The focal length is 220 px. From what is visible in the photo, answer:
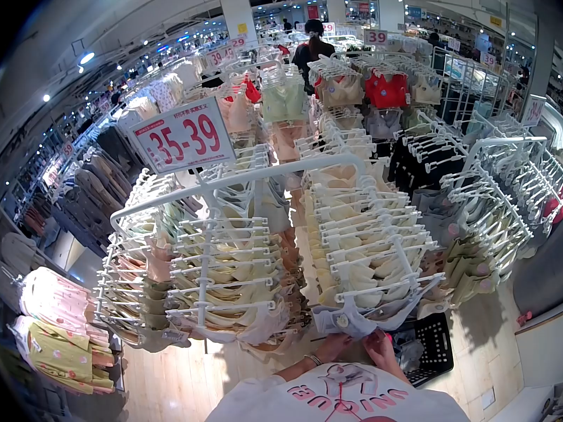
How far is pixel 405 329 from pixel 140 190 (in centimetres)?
171.7

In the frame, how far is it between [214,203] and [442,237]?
2.255ft

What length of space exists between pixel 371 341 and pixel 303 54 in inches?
83.09

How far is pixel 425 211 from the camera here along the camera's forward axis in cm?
58.8

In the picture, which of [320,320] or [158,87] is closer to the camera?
[320,320]

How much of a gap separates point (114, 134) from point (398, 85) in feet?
11.102

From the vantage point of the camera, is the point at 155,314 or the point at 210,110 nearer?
the point at 210,110

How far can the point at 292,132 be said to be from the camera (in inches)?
60.05

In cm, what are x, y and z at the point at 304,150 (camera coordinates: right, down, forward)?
(8.1, -21.6, 74.9)

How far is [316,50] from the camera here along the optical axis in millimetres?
1507

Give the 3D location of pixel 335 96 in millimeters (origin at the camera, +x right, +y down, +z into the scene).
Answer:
(339, -762, 1256)

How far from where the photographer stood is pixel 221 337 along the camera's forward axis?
46.2 cm

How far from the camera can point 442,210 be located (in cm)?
54.1

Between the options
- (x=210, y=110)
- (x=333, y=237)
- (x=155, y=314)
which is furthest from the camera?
(x=155, y=314)

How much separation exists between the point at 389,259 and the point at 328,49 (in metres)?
1.867

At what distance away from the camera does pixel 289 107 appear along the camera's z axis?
1233 mm

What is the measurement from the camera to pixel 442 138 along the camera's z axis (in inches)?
23.09

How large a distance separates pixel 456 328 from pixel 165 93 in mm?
4877

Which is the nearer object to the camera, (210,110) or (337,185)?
(210,110)

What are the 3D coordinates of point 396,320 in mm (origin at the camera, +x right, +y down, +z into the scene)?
(288, 281, 444)

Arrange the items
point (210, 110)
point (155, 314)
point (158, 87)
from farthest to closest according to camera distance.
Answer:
point (158, 87), point (155, 314), point (210, 110)

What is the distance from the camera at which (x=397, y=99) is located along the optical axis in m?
1.250

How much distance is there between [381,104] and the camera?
1.288 meters
